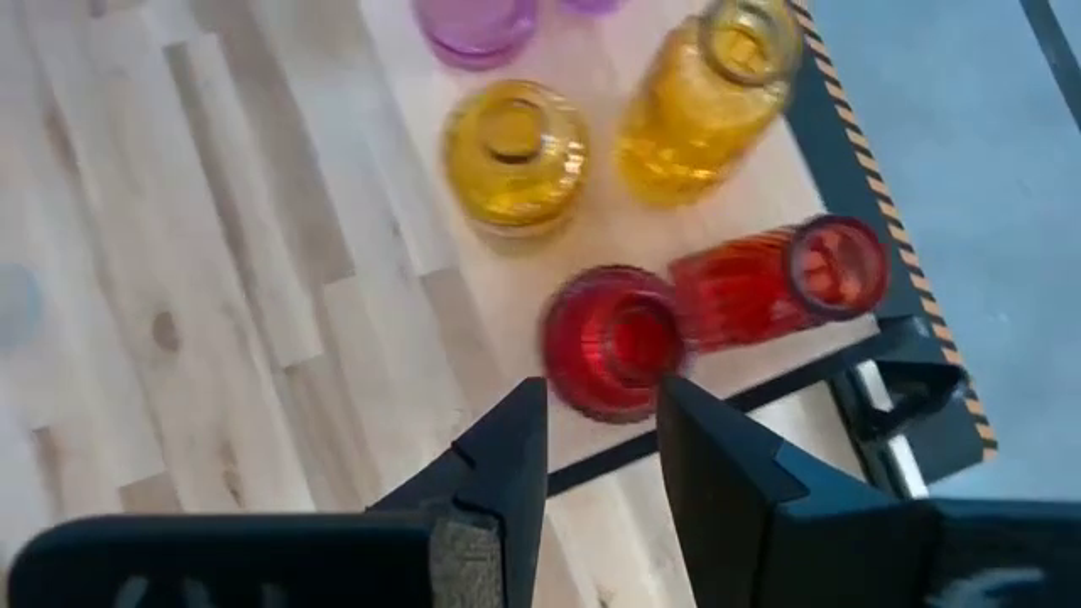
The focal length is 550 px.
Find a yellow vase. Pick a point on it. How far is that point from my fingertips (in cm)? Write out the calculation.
Where the fingertips would meet: pixel (605, 399), depth ≈ 10.9 cm
Yellow vase: pixel (711, 98), depth ≈ 20.5 cm
Forward = object depth - fingertip depth = 20.5 - 10.9 = 9.6 cm
Right of the fingertips ≈ 4.9 cm
Down from the fingertips ≈ -9.6 cm
Straight-line distance = sqrt(forward^2 + right^2 + down^2) = sqrt(9.6^2 + 4.9^2 + (-9.6)^2) = 14.4 cm
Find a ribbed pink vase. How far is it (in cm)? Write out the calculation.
Location: (478, 31)
Edge pixels: (426, 35), (532, 35)
Apparent size = 532 - 426 = 106 px
Real size ≈ 5.5 cm
Depth = focal length * real size / apparent size = 550 * 5.5 / 106 = 28.5 cm
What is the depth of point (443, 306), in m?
0.43
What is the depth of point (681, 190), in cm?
26.9
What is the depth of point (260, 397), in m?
0.42
